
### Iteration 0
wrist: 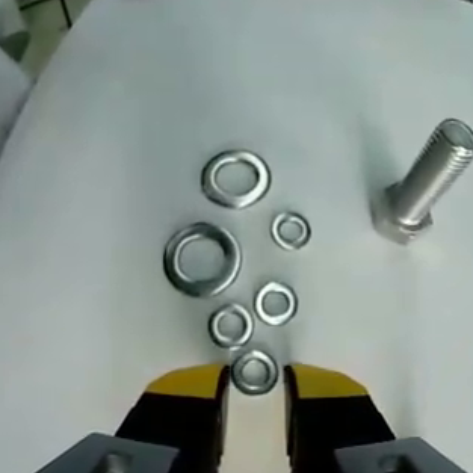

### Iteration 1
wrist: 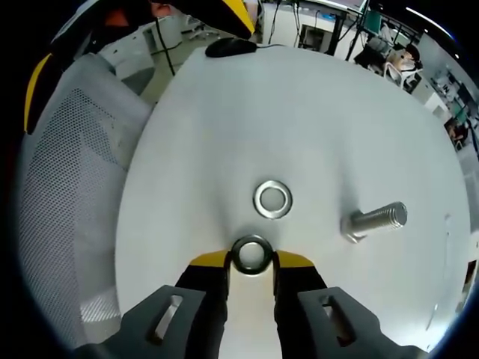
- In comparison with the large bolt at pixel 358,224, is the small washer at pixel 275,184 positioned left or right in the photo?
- left
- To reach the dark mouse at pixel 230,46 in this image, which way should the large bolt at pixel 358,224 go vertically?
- up
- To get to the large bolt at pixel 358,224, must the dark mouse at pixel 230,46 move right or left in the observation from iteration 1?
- right
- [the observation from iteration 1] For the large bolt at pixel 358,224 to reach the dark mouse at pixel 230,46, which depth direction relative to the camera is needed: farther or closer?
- farther
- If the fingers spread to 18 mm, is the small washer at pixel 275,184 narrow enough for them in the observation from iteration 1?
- no
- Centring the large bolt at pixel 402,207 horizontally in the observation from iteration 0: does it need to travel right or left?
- left
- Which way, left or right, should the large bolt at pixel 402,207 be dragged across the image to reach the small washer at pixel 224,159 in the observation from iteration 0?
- left
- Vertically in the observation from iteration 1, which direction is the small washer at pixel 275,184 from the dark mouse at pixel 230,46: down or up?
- down
